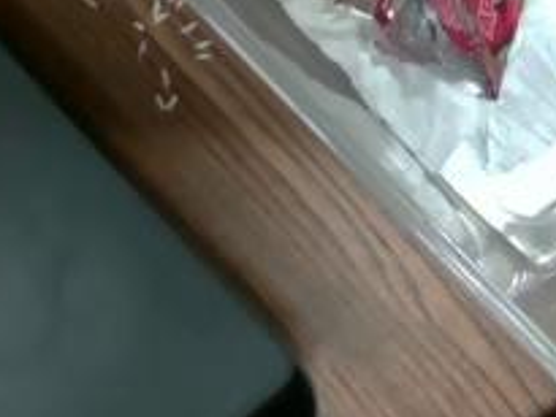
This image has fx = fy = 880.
> how about the spot at pixel (x=237, y=380), is it farther than 0.8 m from the camera
Answer yes or no.
No
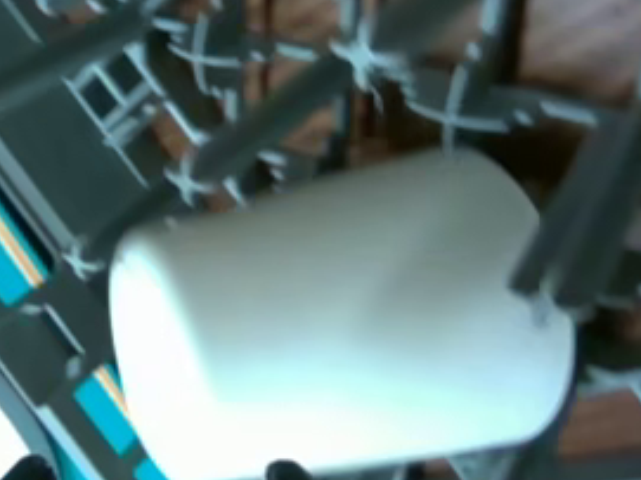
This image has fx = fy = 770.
> how about the spot at pixel (x=415, y=150), is it farther than 0.1 m from the camera
Answer yes or no.
Yes
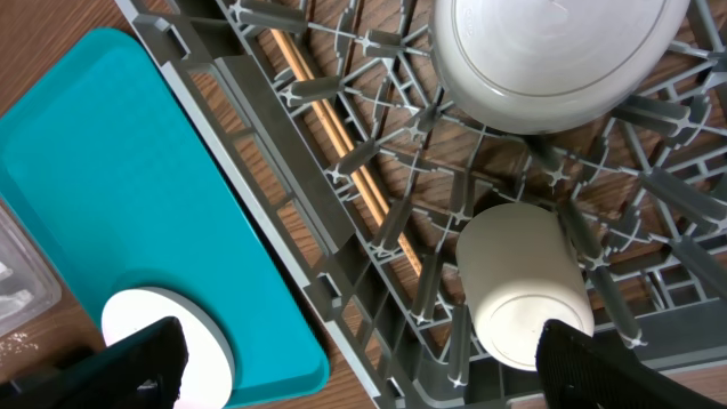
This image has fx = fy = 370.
> how about the spot at pixel (x=59, y=385), is it farther than 0.1 m from the camera
Answer yes or no.
No
